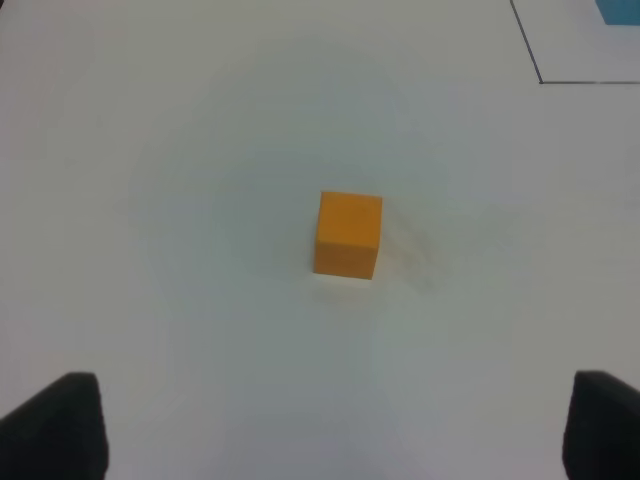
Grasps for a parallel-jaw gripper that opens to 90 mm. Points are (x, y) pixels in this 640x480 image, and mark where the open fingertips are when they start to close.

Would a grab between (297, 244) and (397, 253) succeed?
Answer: Yes

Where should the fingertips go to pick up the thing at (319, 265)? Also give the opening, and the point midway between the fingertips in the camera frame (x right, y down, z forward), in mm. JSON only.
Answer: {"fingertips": [[301, 238], [394, 249]], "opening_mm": 63, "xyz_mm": [19, 5, 404]}

